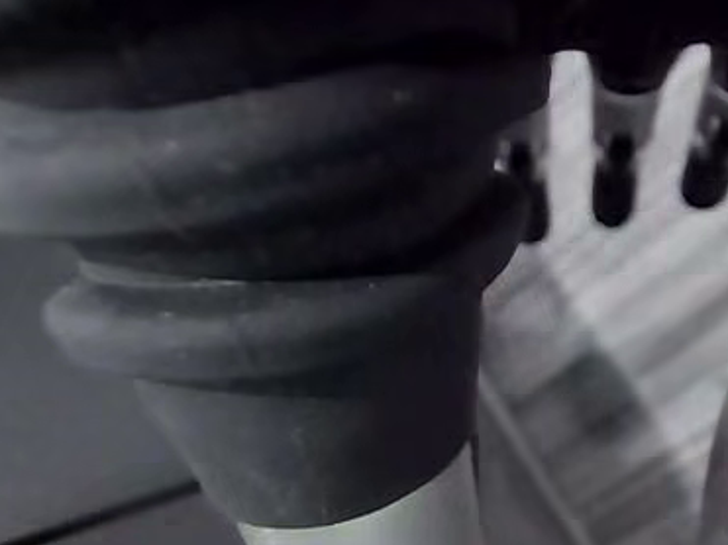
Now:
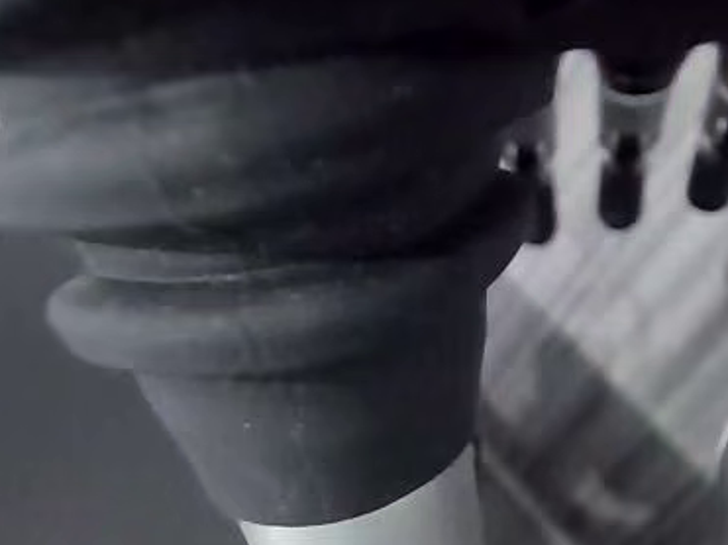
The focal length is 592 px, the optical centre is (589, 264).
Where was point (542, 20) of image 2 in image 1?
on the gripper
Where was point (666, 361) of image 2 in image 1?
[662, 338]
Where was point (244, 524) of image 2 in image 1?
on the gripper
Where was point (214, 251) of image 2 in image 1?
on the gripper
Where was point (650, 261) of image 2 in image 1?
[667, 235]
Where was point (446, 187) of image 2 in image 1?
on the gripper
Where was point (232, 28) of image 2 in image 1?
on the gripper
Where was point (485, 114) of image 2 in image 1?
on the gripper
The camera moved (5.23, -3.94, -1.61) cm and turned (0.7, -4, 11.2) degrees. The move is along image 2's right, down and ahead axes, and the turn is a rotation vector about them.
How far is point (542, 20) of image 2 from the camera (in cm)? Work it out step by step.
In image 1: it moves with the camera, so can't triangulate
Depth ~ 6.2 cm
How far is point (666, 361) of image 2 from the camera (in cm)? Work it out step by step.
In image 1: (662, 338)
Lens distortion: small
With the camera's turn undone = (662, 338) rotated by (-0.7, 4, -11.2) degrees = (718, 326)
Disparity in x = 718 - 666 = 52 px
Pixels from centre = 718 - 589 = 129 px
Depth = (focal length * move right - pixels from centre * move ahead) / disparity = (592 * 5.23 - 129 * (-1.61)) / 52 = (3096.16 - (-207.69)) / 52 = 3303.85 / 52 = 63.5 cm
